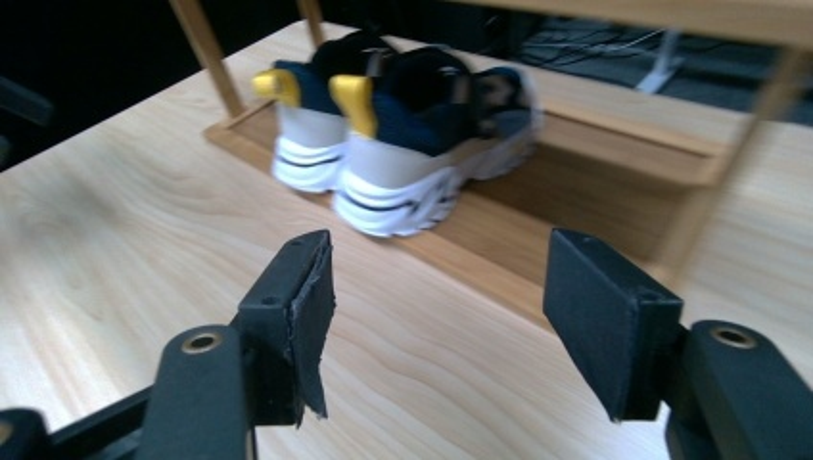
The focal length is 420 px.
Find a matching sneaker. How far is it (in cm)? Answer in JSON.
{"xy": [432, 123], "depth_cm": 28.0}
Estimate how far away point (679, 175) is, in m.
0.327
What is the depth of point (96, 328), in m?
0.307
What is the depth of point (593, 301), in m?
0.079
